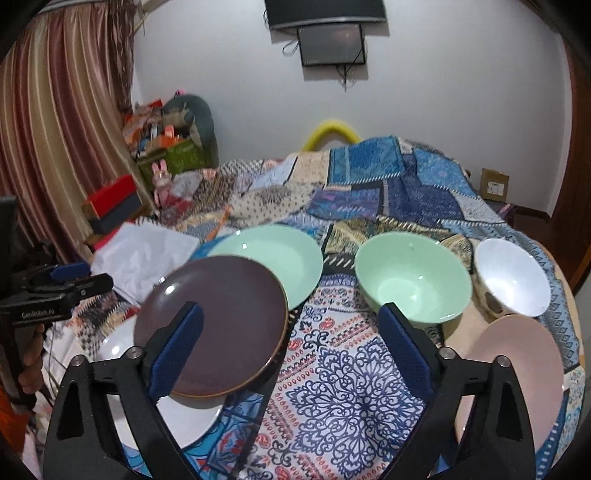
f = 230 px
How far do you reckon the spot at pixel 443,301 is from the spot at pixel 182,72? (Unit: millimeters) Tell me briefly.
Going straight from the spot at pixel 443,301 to the spot at pixel 182,72 covers 2047 millimeters.
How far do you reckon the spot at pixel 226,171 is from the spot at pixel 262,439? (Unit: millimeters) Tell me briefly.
Going straight from the spot at pixel 226,171 to the spot at pixel 262,439 covers 1037 millimeters.
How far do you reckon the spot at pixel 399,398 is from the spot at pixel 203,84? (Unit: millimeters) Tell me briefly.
Going straight from the spot at pixel 399,398 to the spot at pixel 203,84 covers 1942 millimeters.
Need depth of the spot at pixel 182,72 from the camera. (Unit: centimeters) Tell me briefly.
Relative to the camera, the spot at pixel 182,72 sits at a depth of 127.0 centimeters.
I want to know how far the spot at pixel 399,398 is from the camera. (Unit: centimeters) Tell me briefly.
The camera is separated from the spot at pixel 399,398 by 15.3 centimeters.
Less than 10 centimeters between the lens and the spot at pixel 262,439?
No.
